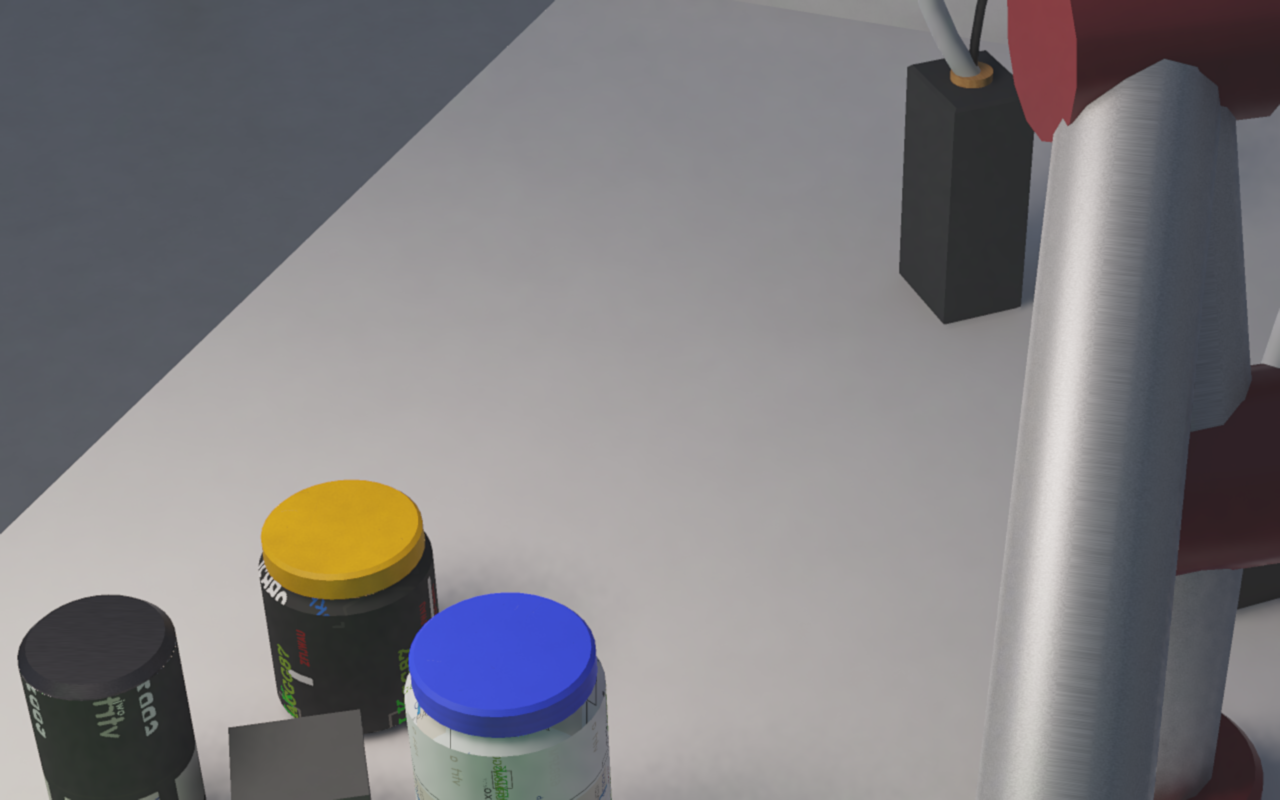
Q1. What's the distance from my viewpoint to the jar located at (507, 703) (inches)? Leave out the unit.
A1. 36.5

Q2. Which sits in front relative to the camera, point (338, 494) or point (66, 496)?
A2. point (338, 494)

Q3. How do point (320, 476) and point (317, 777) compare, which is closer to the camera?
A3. point (317, 777)

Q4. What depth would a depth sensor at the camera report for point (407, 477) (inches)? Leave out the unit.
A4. 50.6

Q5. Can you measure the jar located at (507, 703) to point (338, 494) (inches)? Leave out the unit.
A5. 8.6

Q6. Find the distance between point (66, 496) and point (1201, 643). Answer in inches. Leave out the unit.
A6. 24.6

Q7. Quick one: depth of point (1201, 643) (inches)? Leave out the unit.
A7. 38.1

